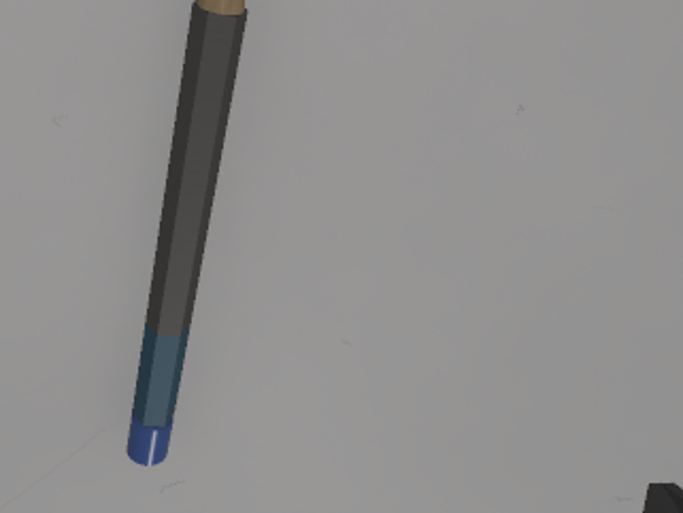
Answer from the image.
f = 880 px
Looking through the camera, the pencil at pixel (x=190, y=181) is about 6.4 inches away.
Looking through the camera, point (x=67, y=354) is about 7.6 inches away.
Looking through the camera, point (x=539, y=294) is about 8.2 inches away.
Looking through the camera, point (x=524, y=184) is about 7.5 inches away.
Looking through the camera, point (x=401, y=79) is about 6.7 inches away.
